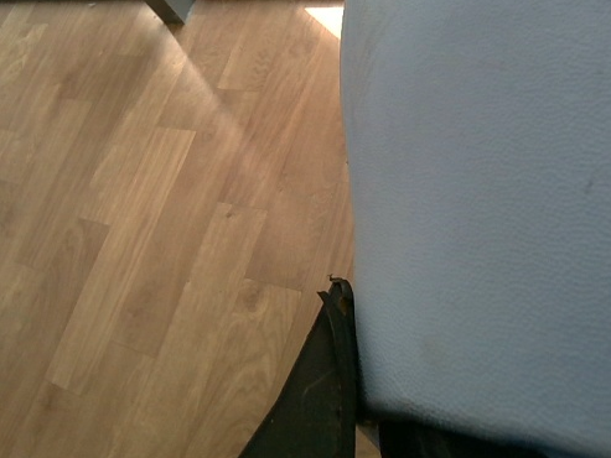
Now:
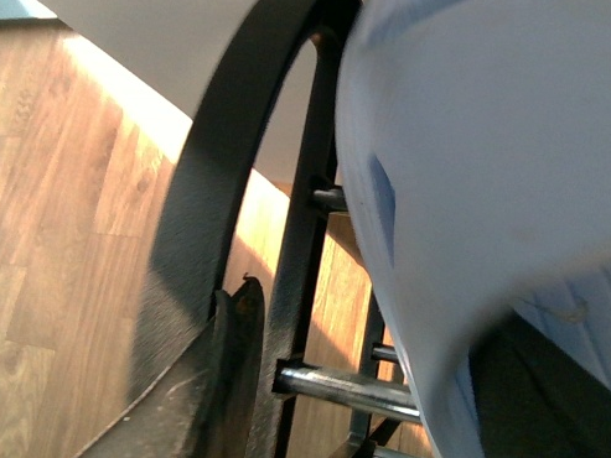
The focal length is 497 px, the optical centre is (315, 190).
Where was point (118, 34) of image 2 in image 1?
out of view
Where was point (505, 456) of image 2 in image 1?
on the gripper
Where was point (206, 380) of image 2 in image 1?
on the gripper
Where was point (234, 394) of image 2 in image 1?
on the gripper
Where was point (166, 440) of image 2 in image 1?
on the gripper
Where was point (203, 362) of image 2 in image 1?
on the gripper
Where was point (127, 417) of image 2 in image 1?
on the gripper
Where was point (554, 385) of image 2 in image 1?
on the gripper
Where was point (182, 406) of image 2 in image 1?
on the gripper
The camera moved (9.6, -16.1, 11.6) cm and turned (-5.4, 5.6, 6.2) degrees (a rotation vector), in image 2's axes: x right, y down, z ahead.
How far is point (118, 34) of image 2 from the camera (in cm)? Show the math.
Same point in image 1: out of view, so can't triangulate
Depth ≈ 29.4 cm
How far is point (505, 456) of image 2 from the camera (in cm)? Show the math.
Same point in image 1: it moves with the camera, so can't triangulate
Depth ≈ 7.7 cm
